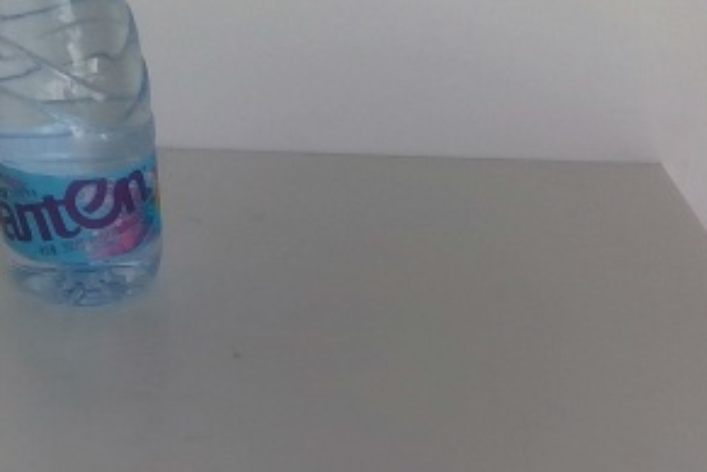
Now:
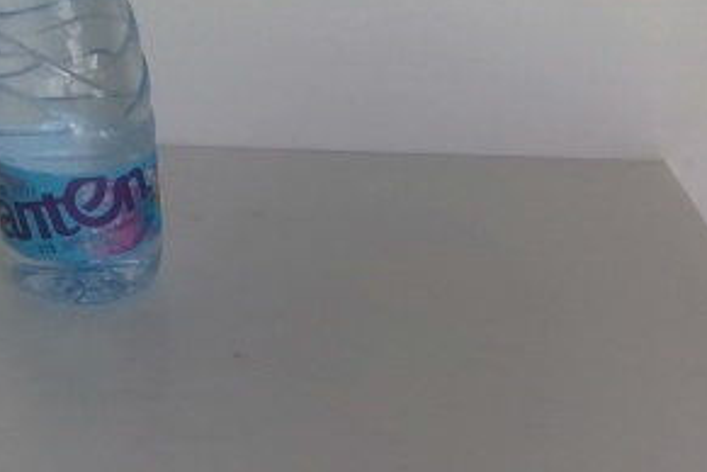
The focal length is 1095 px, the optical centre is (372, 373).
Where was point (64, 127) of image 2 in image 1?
[65, 130]
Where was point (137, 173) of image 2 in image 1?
[137, 176]
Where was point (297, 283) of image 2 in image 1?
[296, 285]
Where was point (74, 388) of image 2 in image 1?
[74, 389]
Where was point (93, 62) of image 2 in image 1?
[94, 65]
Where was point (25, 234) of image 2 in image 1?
[26, 236]
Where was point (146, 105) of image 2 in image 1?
[146, 108]
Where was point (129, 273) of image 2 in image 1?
[130, 275]
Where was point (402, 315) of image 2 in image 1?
[400, 316]
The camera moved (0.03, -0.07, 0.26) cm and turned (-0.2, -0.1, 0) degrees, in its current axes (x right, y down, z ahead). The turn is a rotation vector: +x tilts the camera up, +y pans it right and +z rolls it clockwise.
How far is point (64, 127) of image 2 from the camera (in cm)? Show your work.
Match in image 1: (65, 130)
Lens distortion: small
Without the rotation = (65, 130) rotated by (0.2, 0.1, 0) degrees = (67, 126)
Parallax in x = 67 - 64 = 3 px, too small to triangulate
Depth ~ 43.1 cm
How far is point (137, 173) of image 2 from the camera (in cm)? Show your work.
Match in image 1: (137, 176)
Lens distortion: small
Without the rotation = (137, 176) rotated by (0.2, 0.1, 0) degrees = (139, 172)
Parallax in x = 139 - 137 = 2 px, too small to triangulate
Depth ~ 45.7 cm
